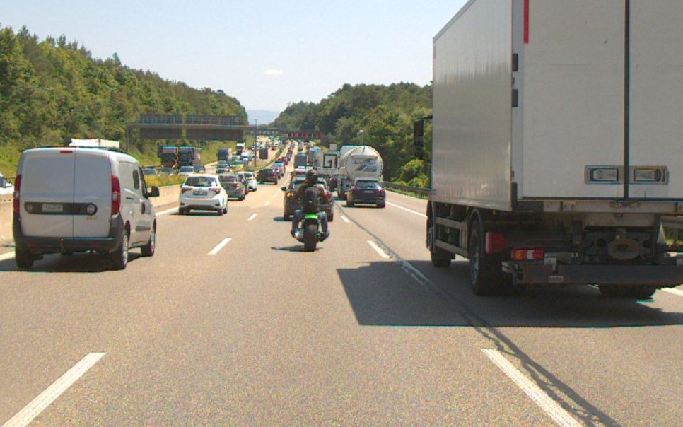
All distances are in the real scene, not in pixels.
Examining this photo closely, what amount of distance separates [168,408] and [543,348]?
4.18 meters

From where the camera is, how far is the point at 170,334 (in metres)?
11.0

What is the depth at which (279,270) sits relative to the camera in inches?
740

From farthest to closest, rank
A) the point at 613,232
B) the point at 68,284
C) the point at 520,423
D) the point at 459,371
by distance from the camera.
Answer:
the point at 68,284
the point at 613,232
the point at 459,371
the point at 520,423

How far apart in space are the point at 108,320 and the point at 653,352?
18.2ft

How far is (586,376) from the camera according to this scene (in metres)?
9.03

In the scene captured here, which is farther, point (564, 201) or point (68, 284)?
point (68, 284)

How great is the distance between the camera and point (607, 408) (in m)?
7.84

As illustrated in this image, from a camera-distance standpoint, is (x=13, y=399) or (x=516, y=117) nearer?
(x=13, y=399)

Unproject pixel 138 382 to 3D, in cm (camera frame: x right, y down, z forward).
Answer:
(-150, 119, 847)

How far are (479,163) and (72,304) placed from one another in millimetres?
5580

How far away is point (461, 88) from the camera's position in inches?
663

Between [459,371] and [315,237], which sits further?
[315,237]

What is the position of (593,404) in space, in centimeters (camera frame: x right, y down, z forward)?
(174, 126, 793)

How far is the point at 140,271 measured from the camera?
18.1 metres

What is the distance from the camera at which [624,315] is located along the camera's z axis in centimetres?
1329

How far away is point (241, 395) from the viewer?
26.5 ft

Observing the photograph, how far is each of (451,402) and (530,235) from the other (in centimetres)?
671

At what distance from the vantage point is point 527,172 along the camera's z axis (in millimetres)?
12141

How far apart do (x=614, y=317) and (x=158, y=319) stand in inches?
201

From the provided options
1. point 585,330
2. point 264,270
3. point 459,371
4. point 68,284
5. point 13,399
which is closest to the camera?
point 13,399

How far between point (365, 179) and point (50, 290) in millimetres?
43498

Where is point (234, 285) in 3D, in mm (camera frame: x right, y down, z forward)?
(-1498, 969, 16001)
